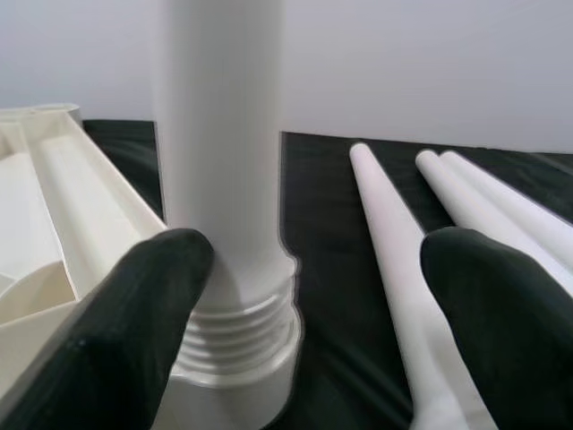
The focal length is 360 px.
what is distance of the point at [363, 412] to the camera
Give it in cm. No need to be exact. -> It's 13 cm away.
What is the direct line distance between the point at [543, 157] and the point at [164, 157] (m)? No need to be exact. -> Looks like 0.53 m.
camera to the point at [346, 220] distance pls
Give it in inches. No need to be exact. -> About 12 in from the camera.
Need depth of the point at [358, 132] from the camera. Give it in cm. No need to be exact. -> Roughly 50 cm from the viewpoint.
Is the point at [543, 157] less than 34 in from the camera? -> yes
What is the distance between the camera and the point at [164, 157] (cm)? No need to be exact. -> Maybe 10 cm.
